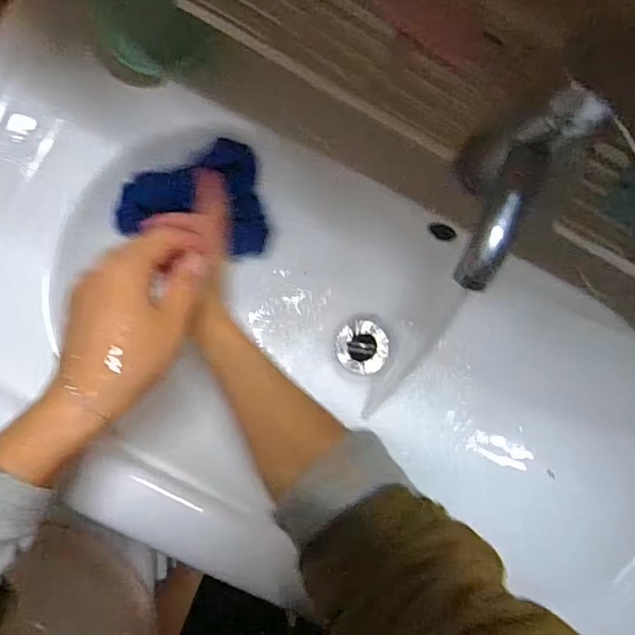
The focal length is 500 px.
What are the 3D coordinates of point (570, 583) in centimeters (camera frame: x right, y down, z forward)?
(24.8, 26.2, 48.2)

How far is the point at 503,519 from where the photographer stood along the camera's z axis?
523 mm

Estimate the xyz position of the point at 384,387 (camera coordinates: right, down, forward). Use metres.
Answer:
(0.074, 0.078, 0.546)

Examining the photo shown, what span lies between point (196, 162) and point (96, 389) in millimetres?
249

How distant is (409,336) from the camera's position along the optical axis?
54.6 centimetres

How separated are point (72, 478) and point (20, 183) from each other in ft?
0.78

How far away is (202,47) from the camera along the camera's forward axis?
40.7 cm

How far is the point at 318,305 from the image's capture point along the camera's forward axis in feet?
1.79

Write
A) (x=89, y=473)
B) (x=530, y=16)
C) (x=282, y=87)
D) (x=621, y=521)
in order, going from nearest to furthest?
1. (x=530, y=16)
2. (x=89, y=473)
3. (x=282, y=87)
4. (x=621, y=521)

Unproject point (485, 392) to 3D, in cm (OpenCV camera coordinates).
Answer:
(18.2, 8.2, 53.9)

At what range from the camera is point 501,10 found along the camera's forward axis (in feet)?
1.12

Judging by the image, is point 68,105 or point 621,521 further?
point 621,521

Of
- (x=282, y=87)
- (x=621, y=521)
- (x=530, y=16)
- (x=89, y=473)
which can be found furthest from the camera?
(x=621, y=521)

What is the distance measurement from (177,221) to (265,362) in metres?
0.15

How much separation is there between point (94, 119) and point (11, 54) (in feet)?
0.22

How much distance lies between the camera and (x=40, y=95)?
40.0 cm

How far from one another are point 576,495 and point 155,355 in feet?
1.45

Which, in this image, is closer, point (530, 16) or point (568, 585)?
point (530, 16)

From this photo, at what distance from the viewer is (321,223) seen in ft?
1.68

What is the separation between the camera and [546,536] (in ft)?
1.65

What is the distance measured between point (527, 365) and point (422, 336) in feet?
0.36

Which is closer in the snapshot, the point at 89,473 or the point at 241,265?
the point at 89,473

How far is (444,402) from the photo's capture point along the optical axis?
54.6 centimetres
